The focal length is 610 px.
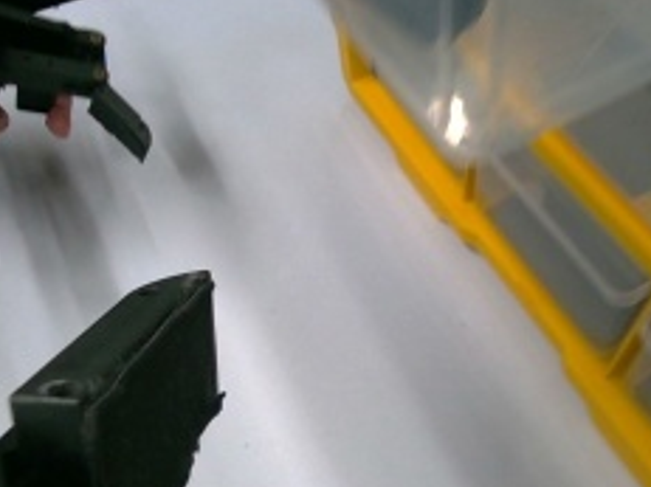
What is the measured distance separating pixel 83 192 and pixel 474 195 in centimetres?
24.9

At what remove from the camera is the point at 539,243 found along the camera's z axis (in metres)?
0.286

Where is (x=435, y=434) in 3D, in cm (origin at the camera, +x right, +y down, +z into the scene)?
(5.4, 9.4, 29.3)

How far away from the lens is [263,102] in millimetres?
441

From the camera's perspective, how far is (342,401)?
1.015 feet

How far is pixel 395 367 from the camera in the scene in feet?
1.036

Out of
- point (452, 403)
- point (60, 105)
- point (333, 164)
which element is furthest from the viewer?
point (333, 164)

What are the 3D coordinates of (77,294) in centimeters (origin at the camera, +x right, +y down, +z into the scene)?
(-14.1, 3.0, 36.8)

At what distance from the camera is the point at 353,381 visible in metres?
0.315

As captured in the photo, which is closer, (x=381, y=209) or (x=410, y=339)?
(x=410, y=339)

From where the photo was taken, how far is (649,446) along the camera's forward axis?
0.831 ft

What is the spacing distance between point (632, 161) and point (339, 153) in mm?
230

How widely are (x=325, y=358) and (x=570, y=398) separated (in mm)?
127

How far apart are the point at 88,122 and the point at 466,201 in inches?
10.73

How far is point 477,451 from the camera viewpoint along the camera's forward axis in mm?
285

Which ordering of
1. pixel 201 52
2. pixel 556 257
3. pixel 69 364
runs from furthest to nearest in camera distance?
1. pixel 201 52
2. pixel 556 257
3. pixel 69 364

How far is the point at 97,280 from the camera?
0.372 meters

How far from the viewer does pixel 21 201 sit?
0.413 metres

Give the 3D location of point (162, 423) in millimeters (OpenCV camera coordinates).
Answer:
(-21, 23, 80)

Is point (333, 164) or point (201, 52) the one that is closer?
point (333, 164)

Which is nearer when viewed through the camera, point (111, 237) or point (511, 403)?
point (511, 403)

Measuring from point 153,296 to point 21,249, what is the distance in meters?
0.341

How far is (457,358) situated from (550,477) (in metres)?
0.073
